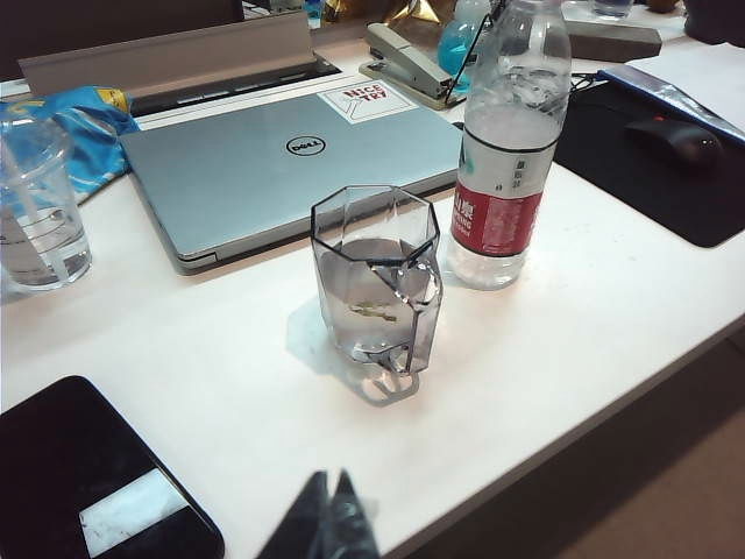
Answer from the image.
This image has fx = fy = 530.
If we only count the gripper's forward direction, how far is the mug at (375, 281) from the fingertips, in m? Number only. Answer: 0.195
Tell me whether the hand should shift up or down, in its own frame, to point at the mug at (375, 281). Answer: down
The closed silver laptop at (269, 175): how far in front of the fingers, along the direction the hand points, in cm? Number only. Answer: 42.1
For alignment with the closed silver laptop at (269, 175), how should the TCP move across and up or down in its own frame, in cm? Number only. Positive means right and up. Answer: -10.2, -7.6
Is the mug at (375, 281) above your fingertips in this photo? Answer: yes
